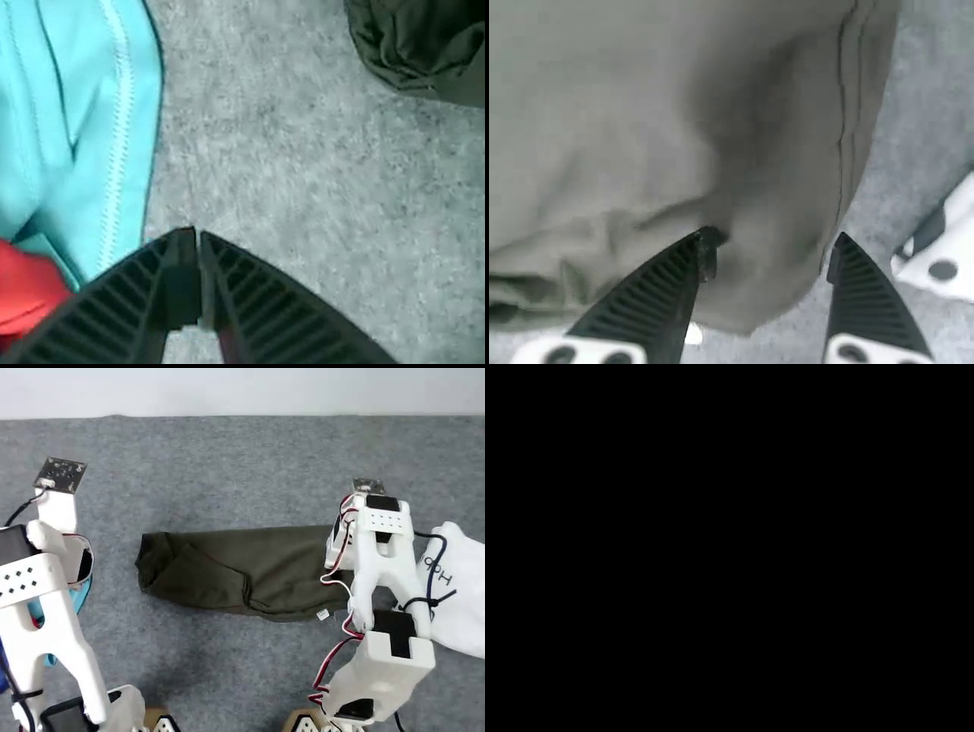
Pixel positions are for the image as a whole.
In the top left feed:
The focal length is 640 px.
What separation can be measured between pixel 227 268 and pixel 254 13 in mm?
116

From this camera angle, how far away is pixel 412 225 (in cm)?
24.3

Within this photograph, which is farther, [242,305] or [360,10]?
[360,10]

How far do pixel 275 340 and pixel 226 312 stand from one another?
13mm

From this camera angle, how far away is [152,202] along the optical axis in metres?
0.234

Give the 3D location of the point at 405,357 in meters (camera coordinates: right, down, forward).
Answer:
(0.065, 0.070, 0.268)

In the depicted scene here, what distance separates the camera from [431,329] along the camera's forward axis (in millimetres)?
262

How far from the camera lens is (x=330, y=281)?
0.251 m

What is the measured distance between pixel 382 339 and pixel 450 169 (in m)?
0.076

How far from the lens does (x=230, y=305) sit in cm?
10.8

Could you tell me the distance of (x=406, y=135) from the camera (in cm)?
22.9

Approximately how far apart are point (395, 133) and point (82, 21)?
115mm

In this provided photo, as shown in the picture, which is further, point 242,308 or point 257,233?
point 257,233

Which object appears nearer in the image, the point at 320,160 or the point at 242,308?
the point at 242,308

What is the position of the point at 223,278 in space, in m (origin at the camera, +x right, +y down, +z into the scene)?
(-0.003, 0.017, 0.115)

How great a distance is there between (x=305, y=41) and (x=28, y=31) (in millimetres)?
92

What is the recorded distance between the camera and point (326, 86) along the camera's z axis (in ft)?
0.724

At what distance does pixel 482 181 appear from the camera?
23.6cm

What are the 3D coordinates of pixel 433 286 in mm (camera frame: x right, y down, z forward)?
(73, 40, 253)

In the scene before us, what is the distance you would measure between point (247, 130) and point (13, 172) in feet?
0.266

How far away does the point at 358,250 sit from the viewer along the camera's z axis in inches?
9.70
